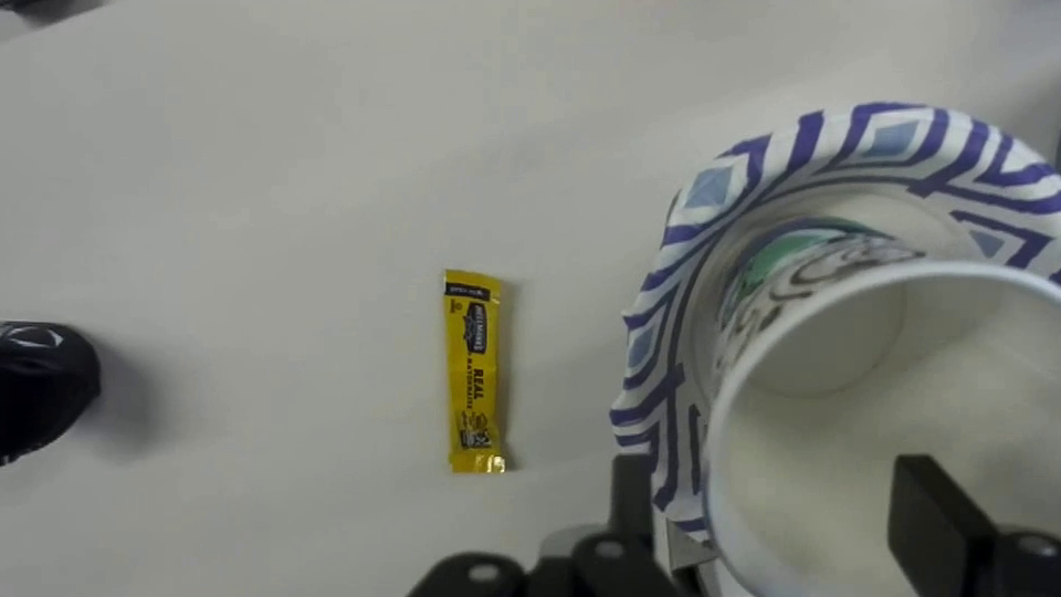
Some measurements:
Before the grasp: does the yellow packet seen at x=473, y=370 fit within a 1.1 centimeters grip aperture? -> no
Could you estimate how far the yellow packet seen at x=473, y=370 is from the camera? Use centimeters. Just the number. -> 39.5
